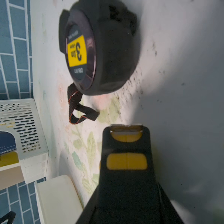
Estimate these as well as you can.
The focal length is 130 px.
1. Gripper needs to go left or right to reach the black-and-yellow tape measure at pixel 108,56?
left
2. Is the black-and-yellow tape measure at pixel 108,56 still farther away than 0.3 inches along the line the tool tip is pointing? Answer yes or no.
yes
